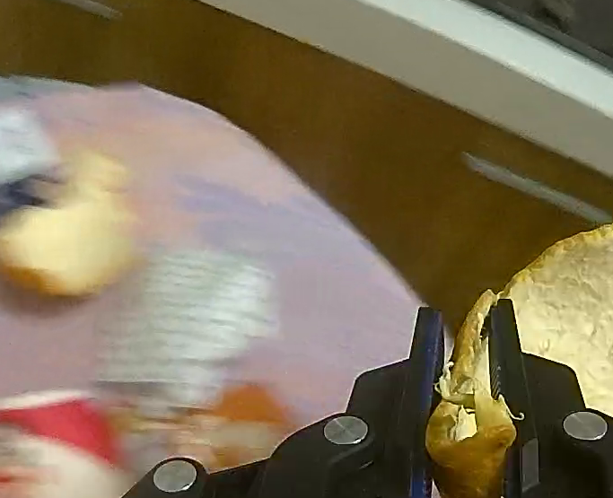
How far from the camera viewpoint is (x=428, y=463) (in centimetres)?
8.2

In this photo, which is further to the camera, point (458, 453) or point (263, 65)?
point (263, 65)

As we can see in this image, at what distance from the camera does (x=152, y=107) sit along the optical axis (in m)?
0.384

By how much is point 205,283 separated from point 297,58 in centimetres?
20.9

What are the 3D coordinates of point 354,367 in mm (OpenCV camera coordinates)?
(24, 65, 297)

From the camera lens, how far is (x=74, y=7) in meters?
0.457

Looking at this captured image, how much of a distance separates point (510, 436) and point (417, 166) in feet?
1.305

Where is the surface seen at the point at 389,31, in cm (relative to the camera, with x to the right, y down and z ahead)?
(5.5, -15.6, 37.3)

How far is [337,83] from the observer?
1.402ft

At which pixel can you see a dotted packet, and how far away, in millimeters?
(191,319), 293 millimeters

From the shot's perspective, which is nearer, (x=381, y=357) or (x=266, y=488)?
(x=266, y=488)

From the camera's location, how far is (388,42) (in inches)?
14.92

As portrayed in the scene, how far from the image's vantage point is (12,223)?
0.905 ft

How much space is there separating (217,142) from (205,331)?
149mm

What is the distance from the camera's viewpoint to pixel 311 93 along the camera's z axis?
44.4 cm

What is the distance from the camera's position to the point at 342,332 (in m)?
0.309

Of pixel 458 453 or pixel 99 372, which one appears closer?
pixel 458 453

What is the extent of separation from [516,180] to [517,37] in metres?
0.121
